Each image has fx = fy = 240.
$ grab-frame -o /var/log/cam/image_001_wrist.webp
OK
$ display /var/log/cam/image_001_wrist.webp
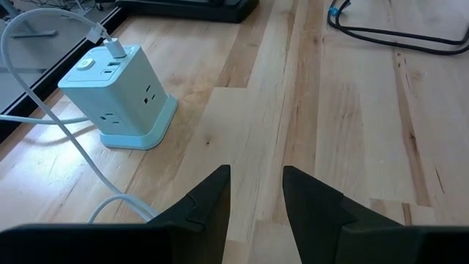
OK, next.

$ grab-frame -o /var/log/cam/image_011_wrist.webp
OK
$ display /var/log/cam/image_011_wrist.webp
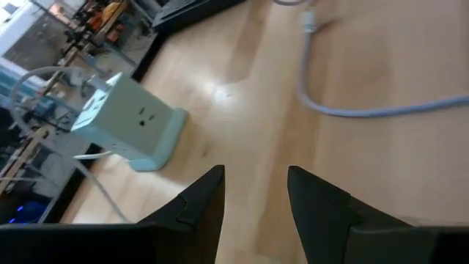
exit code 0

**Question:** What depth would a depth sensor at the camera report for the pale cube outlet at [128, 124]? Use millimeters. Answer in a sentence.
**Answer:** From the lens, the pale cube outlet at [128, 124] is about 246 millimetres away.

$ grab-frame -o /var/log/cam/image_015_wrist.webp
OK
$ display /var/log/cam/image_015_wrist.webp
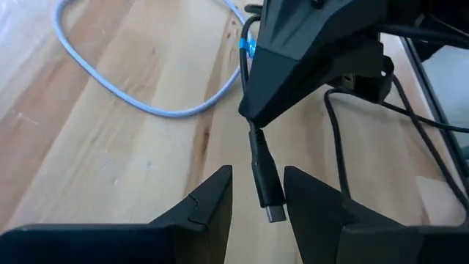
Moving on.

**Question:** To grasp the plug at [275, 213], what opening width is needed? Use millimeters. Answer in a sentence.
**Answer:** The width of the plug at [275, 213] is 10 millimetres.

